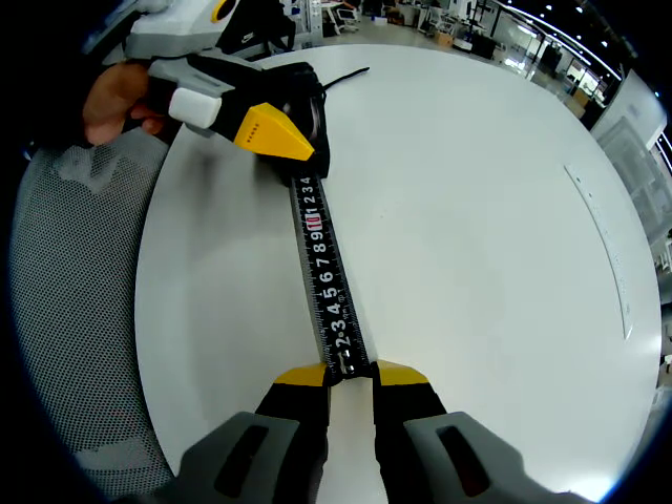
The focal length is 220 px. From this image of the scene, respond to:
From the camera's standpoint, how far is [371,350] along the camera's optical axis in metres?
0.13

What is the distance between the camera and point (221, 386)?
0.12 meters

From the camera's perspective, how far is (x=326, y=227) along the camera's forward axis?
0.459 feet

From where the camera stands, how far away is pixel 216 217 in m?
0.17

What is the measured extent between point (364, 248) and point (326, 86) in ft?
0.80

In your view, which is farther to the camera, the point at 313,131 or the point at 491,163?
the point at 491,163

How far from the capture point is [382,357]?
128 mm

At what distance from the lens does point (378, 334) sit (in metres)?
0.13

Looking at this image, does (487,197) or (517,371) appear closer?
(517,371)

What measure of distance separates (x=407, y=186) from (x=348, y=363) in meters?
0.14

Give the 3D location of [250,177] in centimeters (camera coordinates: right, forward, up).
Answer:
(-8.5, 18.0, 7.2)

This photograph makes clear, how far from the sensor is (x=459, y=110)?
0.23 m

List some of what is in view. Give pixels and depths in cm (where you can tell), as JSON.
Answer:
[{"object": "case", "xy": [302, 100], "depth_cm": 11.9}, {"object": "grey mesh chair", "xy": [85, 316]}, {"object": "numbered blade", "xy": [323, 285], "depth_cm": 12.7}]

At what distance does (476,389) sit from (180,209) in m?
0.29

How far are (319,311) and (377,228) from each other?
2.92 inches

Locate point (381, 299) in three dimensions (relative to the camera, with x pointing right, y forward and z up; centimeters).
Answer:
(2.4, 14.1, -2.7)

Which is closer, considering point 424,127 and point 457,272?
point 457,272

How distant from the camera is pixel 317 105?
12.4cm
